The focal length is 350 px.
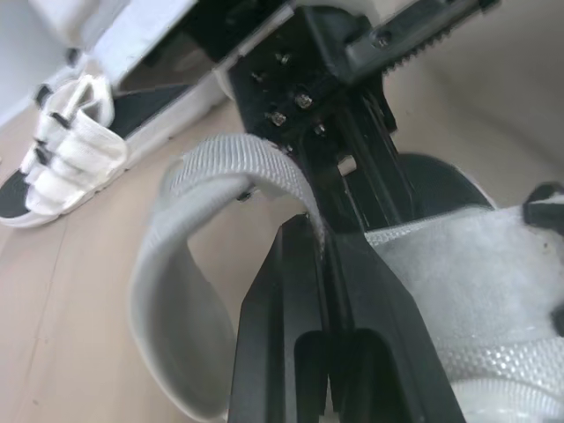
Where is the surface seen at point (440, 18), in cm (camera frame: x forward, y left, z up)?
(8.9, -4.0, 5.0)

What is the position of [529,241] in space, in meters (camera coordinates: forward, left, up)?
(0.076, -0.054, -0.007)

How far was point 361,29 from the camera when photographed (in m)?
0.110

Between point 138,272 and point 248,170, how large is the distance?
0.029 metres

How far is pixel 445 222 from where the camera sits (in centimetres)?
8.4

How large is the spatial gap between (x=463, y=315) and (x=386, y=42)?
0.072 metres

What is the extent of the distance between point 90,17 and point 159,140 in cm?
23.1

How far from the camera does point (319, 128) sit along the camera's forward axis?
11.4 centimetres

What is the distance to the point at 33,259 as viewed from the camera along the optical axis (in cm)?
29.6

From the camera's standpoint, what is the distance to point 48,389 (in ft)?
0.682

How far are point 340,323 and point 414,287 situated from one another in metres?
0.029

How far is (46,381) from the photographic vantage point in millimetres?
213

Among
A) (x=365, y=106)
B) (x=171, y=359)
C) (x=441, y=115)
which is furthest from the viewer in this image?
(x=441, y=115)

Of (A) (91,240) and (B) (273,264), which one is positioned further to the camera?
(A) (91,240)

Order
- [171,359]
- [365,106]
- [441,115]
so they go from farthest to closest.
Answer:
[441,115]
[365,106]
[171,359]

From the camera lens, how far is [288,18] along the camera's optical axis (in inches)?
3.89

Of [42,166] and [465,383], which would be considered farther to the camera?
[42,166]

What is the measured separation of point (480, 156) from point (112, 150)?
0.869 feet

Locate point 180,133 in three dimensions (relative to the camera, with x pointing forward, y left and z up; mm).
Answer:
(284, 85, 62)

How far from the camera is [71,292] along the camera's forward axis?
245 millimetres

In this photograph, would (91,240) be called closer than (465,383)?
No

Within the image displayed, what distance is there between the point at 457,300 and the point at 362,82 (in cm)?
6.5

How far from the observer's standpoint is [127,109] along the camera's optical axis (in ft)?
0.947
